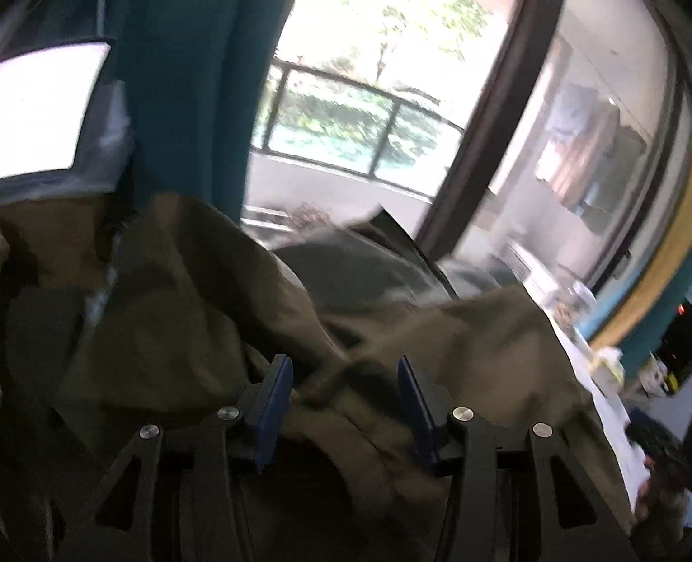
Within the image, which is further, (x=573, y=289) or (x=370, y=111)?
(x=370, y=111)

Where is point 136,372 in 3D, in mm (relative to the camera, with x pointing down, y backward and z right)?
(53, -124, -124)

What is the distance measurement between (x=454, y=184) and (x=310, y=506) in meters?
0.495

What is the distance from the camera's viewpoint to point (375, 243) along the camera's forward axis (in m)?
0.337

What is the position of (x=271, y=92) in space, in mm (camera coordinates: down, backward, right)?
(-1067, -1268, -413)

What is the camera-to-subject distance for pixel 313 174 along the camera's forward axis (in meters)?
1.568

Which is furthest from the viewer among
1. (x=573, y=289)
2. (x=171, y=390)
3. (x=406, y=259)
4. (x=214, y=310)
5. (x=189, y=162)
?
(x=573, y=289)

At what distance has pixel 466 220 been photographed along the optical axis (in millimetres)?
468

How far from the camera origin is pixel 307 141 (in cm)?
150.7

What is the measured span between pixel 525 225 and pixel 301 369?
240.7 cm

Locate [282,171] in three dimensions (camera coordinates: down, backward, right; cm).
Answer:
(-64.2, -151.2, -37.0)

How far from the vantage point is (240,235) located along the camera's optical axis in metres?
0.221

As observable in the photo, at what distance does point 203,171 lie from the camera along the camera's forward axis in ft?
0.867

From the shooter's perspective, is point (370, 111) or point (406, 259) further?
point (370, 111)

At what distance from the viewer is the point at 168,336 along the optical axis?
0.491 feet

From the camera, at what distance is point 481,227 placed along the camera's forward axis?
1966mm

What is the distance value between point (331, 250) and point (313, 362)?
139mm

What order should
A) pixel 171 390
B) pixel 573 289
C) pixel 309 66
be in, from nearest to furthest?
1. pixel 171 390
2. pixel 573 289
3. pixel 309 66

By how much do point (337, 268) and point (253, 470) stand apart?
0.253 metres

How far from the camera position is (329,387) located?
19.4cm

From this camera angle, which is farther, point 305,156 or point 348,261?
point 305,156

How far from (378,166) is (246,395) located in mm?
1821

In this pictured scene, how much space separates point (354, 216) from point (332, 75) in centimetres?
91.1
